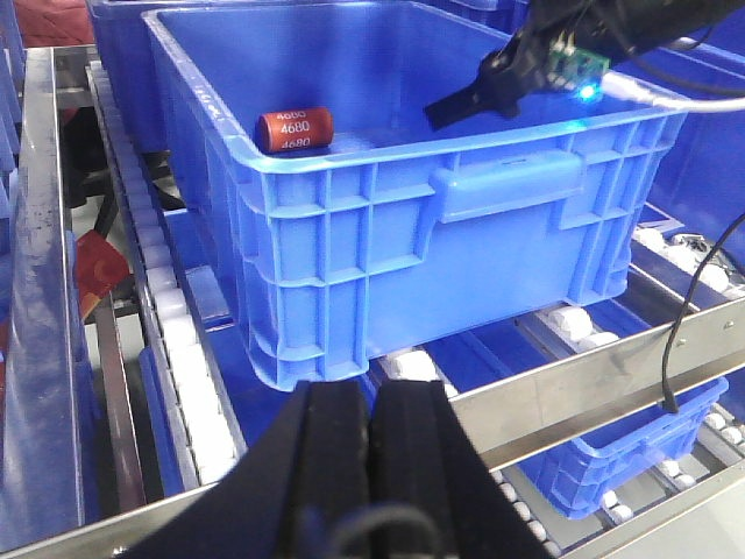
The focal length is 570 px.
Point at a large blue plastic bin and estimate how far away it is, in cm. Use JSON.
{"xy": [512, 192], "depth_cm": 35.5}
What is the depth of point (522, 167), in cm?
35.3
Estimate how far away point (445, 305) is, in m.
0.406
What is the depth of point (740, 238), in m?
0.586
